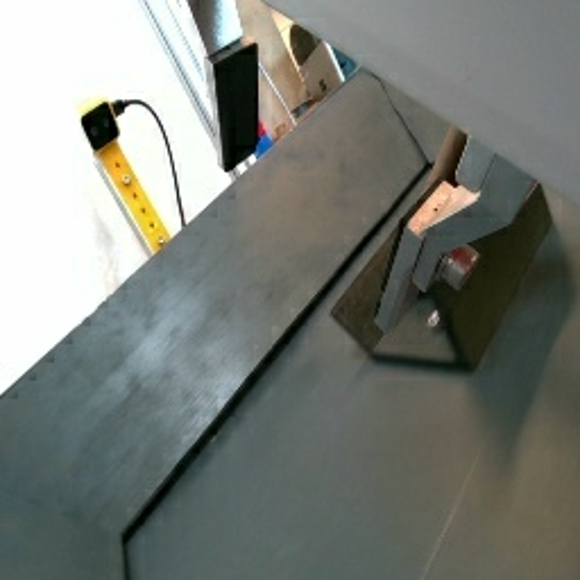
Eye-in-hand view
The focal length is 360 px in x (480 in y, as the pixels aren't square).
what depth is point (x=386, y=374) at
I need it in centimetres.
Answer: Depth: 24.4cm.
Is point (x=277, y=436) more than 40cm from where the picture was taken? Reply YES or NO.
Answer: NO
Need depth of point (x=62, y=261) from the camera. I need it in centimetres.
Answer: 51.2cm, roughly.
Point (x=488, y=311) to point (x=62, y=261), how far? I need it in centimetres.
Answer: I get 53.9cm.
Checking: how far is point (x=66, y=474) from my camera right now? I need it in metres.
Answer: Roughly 0.341m.
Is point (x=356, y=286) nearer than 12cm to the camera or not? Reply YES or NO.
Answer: NO
